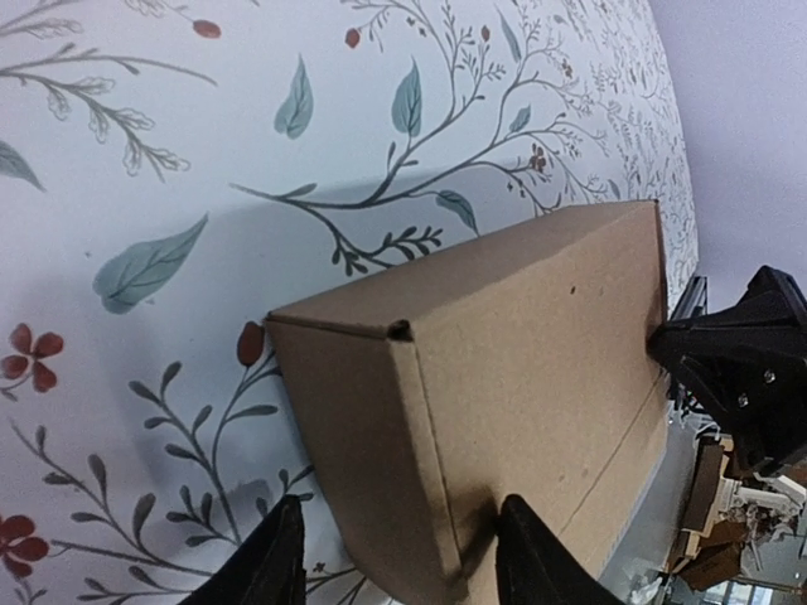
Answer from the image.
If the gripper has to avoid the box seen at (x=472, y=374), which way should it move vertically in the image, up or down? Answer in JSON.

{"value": "down"}

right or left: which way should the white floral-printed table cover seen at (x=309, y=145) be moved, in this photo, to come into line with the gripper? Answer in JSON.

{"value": "right"}

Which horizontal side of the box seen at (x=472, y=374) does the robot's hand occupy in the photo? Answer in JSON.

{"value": "left"}

